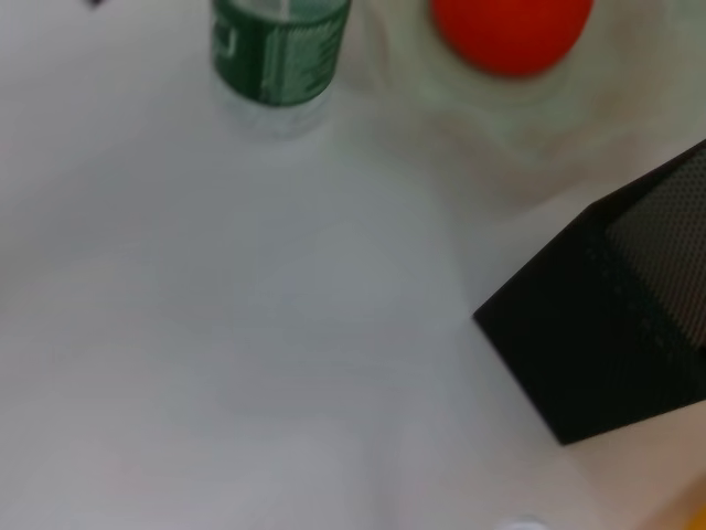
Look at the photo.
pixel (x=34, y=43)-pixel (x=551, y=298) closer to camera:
Pixel (x=551, y=298)
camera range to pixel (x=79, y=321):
28.5 centimetres
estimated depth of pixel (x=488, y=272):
33.0 centimetres
